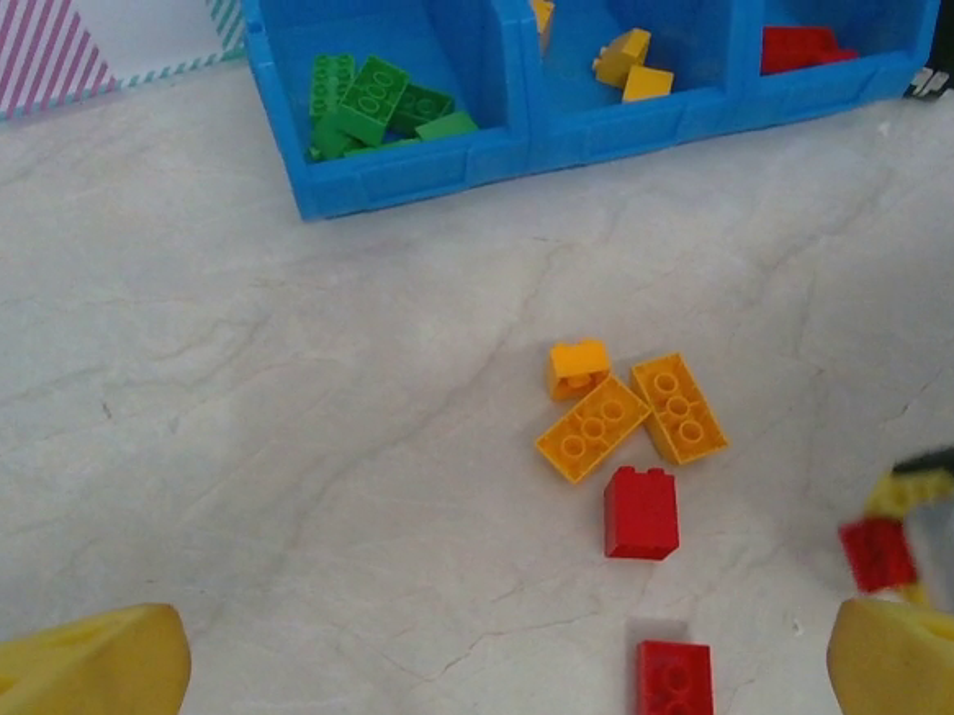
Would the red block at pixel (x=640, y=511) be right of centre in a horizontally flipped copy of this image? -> No.
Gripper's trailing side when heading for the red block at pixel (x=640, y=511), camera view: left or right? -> Left.
